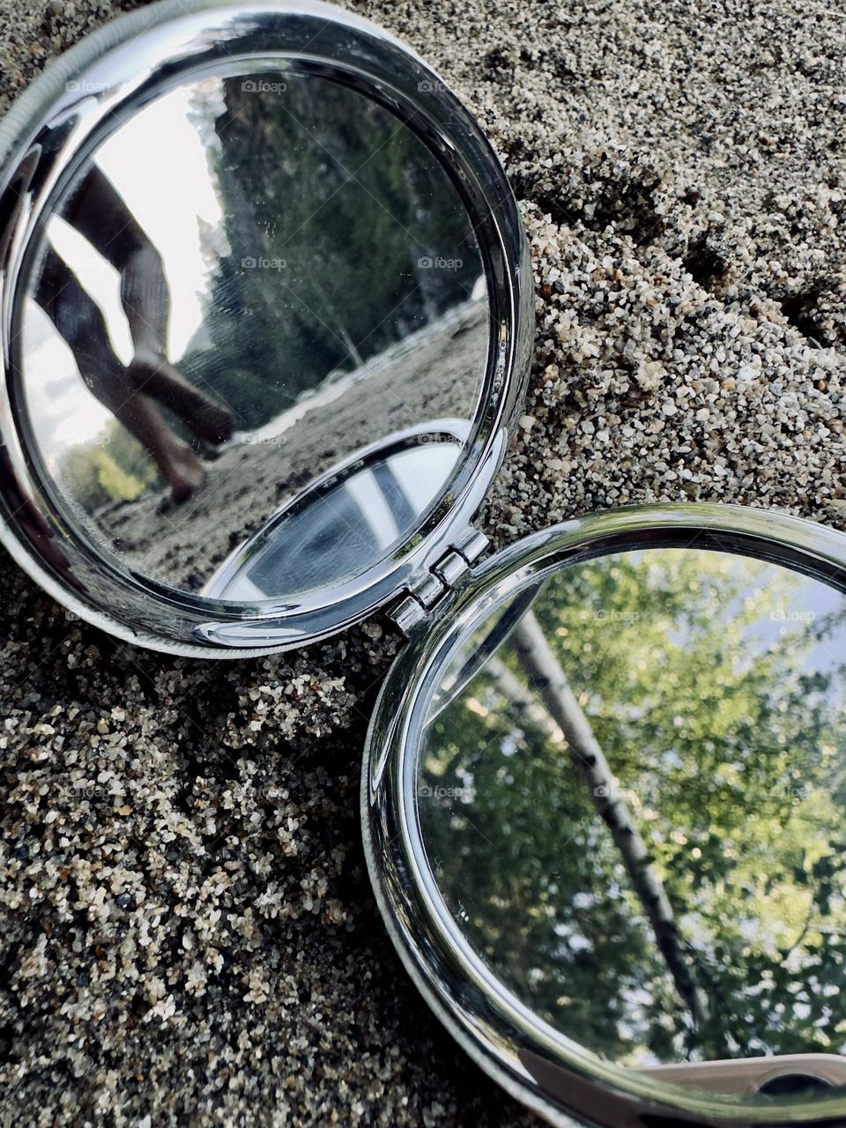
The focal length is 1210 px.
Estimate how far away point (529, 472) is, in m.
0.161
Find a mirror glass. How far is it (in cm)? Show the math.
Position in the image: (249, 322)
Edges: (123, 557), (367, 97)
Size in the image = √((367 − 123)² + (557 − 97)²) = 521 px
True size ≈ 5.6 cm
Depth = focal length × true size ÷ size in the image = 1210 × 5.6 ÷ 521 = 13.0 cm
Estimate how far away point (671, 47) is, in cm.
18.3
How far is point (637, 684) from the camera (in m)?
0.144
